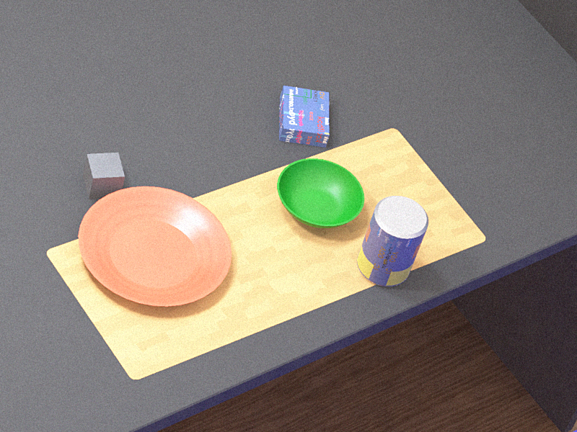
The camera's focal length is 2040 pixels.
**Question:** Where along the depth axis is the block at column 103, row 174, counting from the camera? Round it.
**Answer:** 272 cm.

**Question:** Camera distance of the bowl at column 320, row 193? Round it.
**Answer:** 283 cm.

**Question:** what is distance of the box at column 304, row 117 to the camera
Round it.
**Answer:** 289 cm.

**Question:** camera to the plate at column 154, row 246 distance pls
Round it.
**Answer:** 271 cm.

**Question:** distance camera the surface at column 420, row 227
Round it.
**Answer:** 268 cm.

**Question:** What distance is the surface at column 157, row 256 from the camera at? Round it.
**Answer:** 270 cm.

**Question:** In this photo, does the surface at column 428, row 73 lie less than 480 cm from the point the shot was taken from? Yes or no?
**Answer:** Yes.

